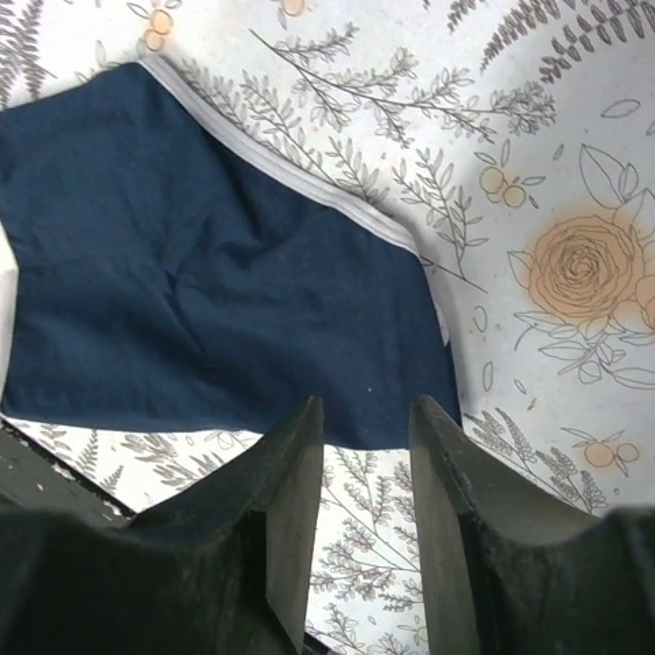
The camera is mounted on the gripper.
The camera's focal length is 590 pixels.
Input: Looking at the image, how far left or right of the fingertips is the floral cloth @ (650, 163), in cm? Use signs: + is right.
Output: 10.0
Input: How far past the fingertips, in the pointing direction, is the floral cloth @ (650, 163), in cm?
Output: 9.7
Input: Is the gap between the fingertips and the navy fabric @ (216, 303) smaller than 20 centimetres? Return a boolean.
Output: true
